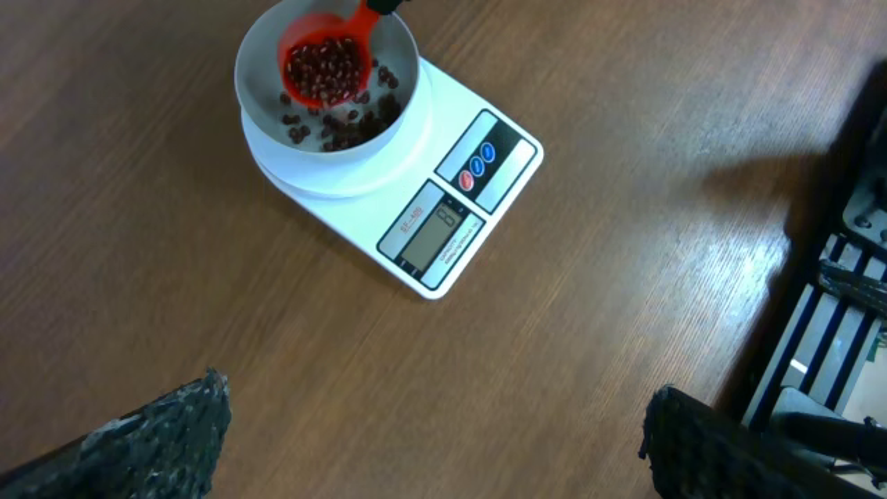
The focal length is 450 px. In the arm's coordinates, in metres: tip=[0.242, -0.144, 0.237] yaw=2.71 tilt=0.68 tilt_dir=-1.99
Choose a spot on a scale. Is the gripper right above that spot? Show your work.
Scale: pixel (417, 201)
Going straight down, the gripper lands at: (444, 367)
Gap right in the image ≈ -0.022 m
Gap up in the image ≈ 0.121 m
Image right, in the arm's axes = (cos(yaw), sin(yaw)) = (cos(2.71), sin(2.71)) = (-0.908, 0.418)
Image up, in the arm's axes = (-sin(yaw), cos(yaw)) = (-0.418, -0.908)
Move = gap right × image right + gap up × image up = -0.022 × (-0.908, 0.418) + 0.121 × (-0.418, -0.908) = (-0.031, -0.119) m
Target = tip + move = (0.242, -0.144) + (-0.031, -0.119) = (0.211, -0.263) m
Length of the move = √((-0.031)² + (-0.119)²) = 0.123 m
Lined up (within 0.02 m)? 0.123 ≥ 0.02, so no
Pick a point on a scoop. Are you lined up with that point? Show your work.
Scoop: pixel (312, 28)
Going straight down, the gripper lands at: (444, 367)
Gap right in the image ≈ -0.080 m
Gap up in the image ≈ 0.199 m
Image right, in the arm's axes = (cos(yaw), sin(yaw)) = (cos(2.71), sin(2.71)) = (-0.908, 0.418)
Image up, in the arm's axes = (-sin(yaw), cos(yaw)) = (-0.418, -0.908)
Move = gap right × image right + gap up × image up = -0.080 × (-0.908, 0.418) + 0.199 × (-0.418, -0.908) = (-0.011, -0.214) m
Target = tip + move = (0.242, -0.144) + (-0.011, -0.214) = (0.231, -0.358) m
Length of the move = √((-0.011)² + (-0.214)²) = 0.214 m
Lined up (within 0.02 m)? 0.214 ≥ 0.02, so no
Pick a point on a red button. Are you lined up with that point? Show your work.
Red button: pixel (466, 179)
Going straight down, the gripper lands at: (444, 367)
Gap right in the image ≈ 0.015 m
Gap up in the image ≈ 0.141 m
Image right, in the arm's axes = (cos(yaw), sin(yaw)) = (cos(2.71), sin(2.71)) = (-0.908, 0.418)
Image up, in the arm's axes = (-sin(yaw), cos(yaw)) = (-0.418, -0.908)
Move = gap right × image right + gap up × image up = 0.015 × (-0.908, 0.418) + 0.141 × (-0.418, -0.908) = (-0.073, -0.122) m
Target = tip + move = (0.242, -0.144) + (-0.073, -0.122) = (0.169, -0.266) m
Length of the move = √((-0.073)² + (-0.122)²) = 0.142 m
Lined up (within 0.02 m)? 0.142 ≥ 0.02, so no
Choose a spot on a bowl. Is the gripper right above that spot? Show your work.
Bowl: pixel (392, 43)
Going straight down, the gripper lands at: (444, 367)
Gap right in the image ≈ -0.039 m
Gap up in the image ≈ 0.224 m
Image right, in the arm's axes = (cos(yaw), sin(yaw)) = (cos(2.71), sin(2.71)) = (-0.908, 0.418)
Image up, in the arm's axes = (-sin(yaw), cos(yaw)) = (-0.418, -0.908)
Move = gap right × image right + gap up × image up = -0.039 × (-0.908, 0.418) + 0.224 × (-0.418, -0.908) = (-0.058, -0.220) m
Target = tip + move = (0.242, -0.144) + (-0.058, -0.220) = (0.184, -0.364) m
Length of the move = √((-0.058)² + (-0.220)²) = 0.228 m
Lined up (within 0.02 m)? 0.228 ≥ 0.02, so no
